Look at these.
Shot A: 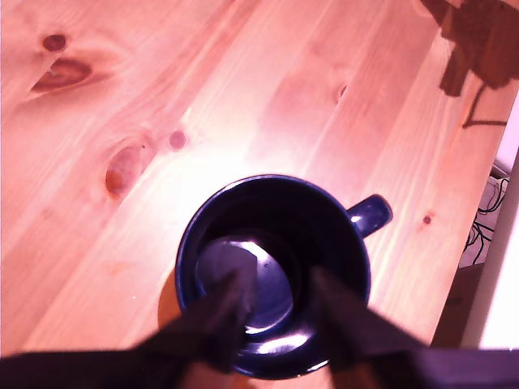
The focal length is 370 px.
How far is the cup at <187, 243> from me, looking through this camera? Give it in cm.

15

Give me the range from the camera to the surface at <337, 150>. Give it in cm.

27

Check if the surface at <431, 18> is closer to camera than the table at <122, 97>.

No

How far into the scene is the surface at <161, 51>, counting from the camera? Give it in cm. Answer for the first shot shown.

27

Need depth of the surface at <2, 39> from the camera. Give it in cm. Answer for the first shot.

25

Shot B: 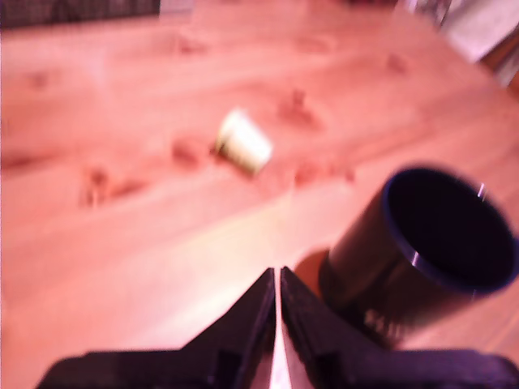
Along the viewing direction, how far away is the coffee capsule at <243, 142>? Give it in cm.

32

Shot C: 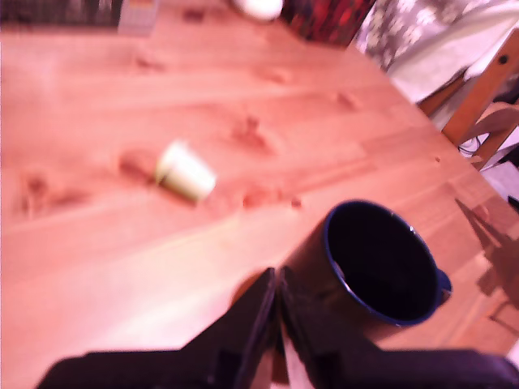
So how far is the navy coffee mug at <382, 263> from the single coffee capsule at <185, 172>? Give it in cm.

17

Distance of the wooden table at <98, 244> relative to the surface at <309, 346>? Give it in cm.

21

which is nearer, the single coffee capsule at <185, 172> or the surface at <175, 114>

single coffee capsule at <185, 172>

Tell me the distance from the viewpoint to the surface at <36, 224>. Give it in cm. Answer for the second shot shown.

24

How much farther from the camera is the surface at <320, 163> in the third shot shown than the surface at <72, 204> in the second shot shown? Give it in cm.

17

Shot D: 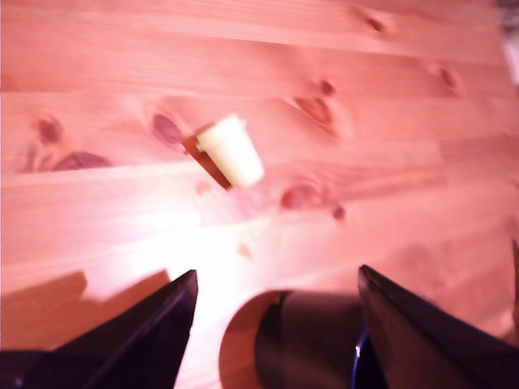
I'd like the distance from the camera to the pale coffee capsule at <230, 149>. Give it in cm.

23

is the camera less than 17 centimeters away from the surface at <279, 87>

No

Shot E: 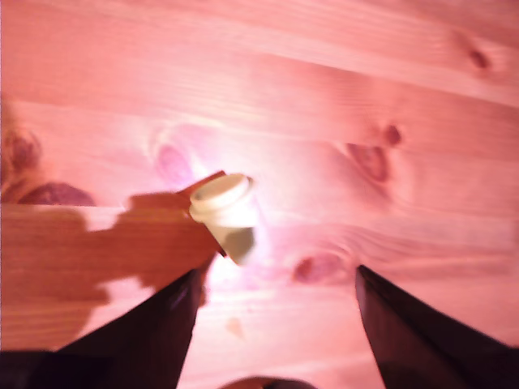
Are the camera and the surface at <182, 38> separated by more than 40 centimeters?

No

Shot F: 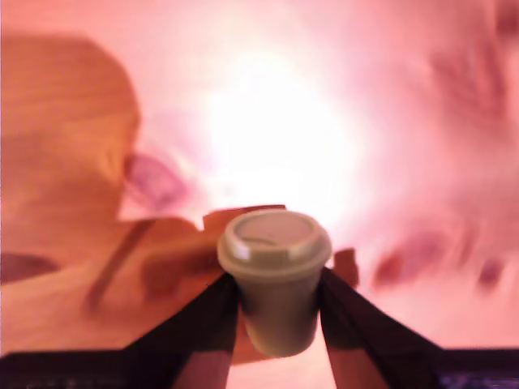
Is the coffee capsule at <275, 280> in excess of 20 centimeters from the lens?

No

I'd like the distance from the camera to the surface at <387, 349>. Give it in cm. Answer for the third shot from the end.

11

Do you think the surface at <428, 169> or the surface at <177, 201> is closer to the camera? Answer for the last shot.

surface at <177, 201>

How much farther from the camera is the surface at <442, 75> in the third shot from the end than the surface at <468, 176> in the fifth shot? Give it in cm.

13

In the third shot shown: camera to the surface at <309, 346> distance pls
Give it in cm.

8

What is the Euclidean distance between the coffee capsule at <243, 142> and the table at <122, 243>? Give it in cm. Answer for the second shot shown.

14

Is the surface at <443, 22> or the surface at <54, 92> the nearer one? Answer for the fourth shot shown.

surface at <54, 92>

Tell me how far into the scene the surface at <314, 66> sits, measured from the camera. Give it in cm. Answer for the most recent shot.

13

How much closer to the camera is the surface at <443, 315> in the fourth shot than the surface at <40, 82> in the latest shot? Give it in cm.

2

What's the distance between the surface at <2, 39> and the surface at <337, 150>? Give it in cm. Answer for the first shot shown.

24

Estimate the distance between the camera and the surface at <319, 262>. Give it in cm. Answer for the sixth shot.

10

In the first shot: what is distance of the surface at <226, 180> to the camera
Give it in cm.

25

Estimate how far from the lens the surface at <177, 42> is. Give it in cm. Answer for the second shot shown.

38

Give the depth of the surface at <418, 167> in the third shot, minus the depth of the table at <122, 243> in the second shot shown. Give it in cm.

27

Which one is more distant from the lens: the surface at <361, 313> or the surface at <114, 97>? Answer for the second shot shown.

surface at <114, 97>

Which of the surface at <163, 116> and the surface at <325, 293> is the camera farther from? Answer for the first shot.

surface at <163, 116>

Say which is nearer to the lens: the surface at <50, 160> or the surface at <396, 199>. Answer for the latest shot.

surface at <50, 160>

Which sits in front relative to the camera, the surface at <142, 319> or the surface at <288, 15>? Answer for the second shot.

surface at <142, 319>

